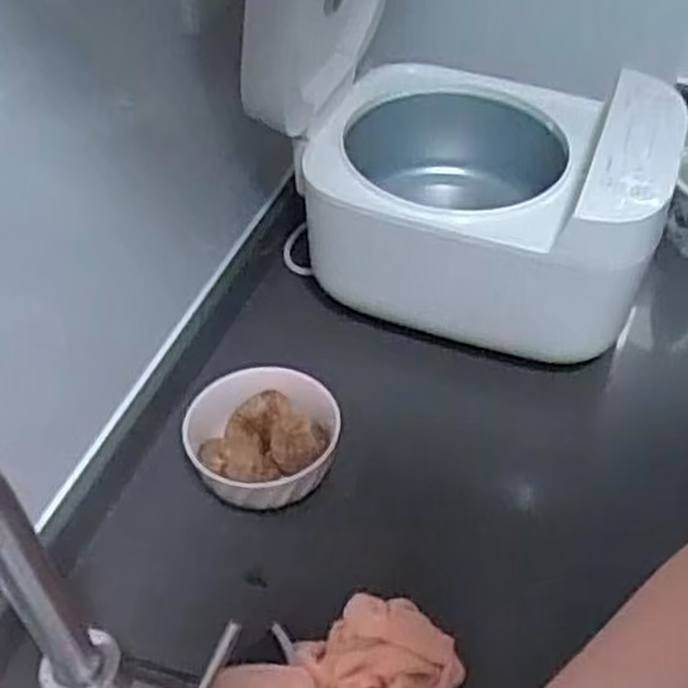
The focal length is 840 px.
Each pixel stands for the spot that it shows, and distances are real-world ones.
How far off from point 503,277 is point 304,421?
19.6 cm

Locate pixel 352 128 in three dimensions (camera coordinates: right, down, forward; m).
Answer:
(0.010, -0.206, 0.815)

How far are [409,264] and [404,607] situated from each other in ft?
0.926

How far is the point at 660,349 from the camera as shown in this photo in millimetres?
856

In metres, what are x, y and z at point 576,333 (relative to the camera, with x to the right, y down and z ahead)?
(0.196, -0.009, 0.693)

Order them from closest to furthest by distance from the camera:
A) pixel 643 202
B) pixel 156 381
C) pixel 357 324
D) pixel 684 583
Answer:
1. pixel 684 583
2. pixel 643 202
3. pixel 156 381
4. pixel 357 324

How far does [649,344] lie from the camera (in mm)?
854

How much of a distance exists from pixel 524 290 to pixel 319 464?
217 mm

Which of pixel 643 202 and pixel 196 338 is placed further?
pixel 196 338

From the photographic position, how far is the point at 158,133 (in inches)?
29.31

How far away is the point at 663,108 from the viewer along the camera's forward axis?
0.681 meters

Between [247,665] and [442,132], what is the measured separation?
528 millimetres

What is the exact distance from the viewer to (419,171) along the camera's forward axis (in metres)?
0.865

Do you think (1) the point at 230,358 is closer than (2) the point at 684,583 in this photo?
No

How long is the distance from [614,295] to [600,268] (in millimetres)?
33

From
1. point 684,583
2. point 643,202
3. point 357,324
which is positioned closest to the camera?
point 684,583

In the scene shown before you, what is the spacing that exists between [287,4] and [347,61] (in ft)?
0.267

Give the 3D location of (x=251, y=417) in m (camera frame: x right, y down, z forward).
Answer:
(-0.071, 0.058, 0.671)

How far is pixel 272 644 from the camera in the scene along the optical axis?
1.887 feet

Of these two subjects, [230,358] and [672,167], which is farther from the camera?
[230,358]

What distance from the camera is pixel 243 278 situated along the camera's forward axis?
32.14 inches

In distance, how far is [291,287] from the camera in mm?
835

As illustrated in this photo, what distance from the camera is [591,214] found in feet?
1.972
